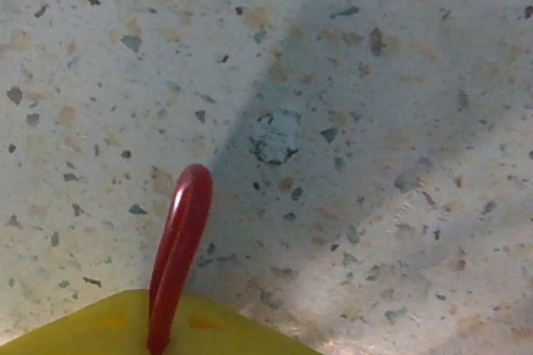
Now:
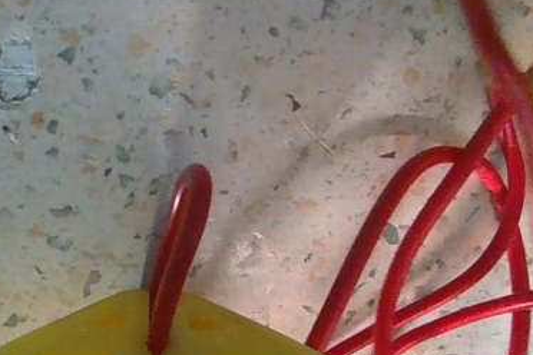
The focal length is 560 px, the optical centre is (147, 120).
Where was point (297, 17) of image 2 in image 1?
out of view
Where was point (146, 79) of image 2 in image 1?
[395, 172]
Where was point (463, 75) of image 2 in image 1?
out of view
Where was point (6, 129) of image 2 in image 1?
[256, 186]
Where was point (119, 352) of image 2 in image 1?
on the gripper
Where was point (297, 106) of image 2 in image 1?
out of view
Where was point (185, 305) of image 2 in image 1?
on the gripper
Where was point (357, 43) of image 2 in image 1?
out of view
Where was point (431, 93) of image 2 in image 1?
out of view
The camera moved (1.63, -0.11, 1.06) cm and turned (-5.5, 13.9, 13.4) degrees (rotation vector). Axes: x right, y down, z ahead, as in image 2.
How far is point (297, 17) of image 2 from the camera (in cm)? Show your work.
Same point in image 1: out of view, so can't triangulate
Depth by eye ≈ 8.3 cm
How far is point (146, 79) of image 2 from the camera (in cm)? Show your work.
Same point in image 1: (395, 172)
Lens distortion: small
Corrected for the turn = (395, 172) rotated by (5.5, -13.9, -13.4) degrees = (245, 77)
Disparity in x = 245 - 146 = 99 px
Pixels from centre = 245 - 147 = 98 px
Depth = (focal length × move right - pixels from centre × move ahead) / disparity = (560 × 1.63 - 98 × 1.06) / 99 = (912.8 - 103.88) / 99 = 808.92 / 99 = 8.2 cm
